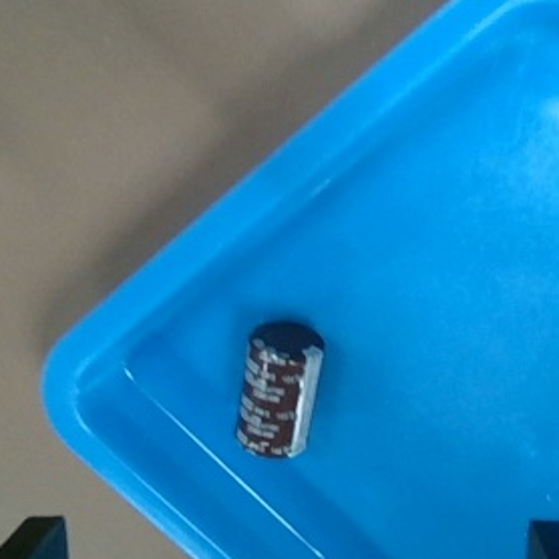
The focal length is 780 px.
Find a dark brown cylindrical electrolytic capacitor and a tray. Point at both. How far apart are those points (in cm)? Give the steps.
Dark brown cylindrical electrolytic capacitor: pixel (284, 354), depth ≈ 28.6 cm
Tray: pixel (555, 278), depth ≈ 29.9 cm
Gap across the image ≈ 10.7 cm
Depth gap = 29.9 - 28.6 = 1.3 cm
Distance = √(gap across the image² + depth gap²) = √(10.7² + 1.3²) = 10.8 cm
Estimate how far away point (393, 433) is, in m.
0.329
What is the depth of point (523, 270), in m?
0.298
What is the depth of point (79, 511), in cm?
35.8
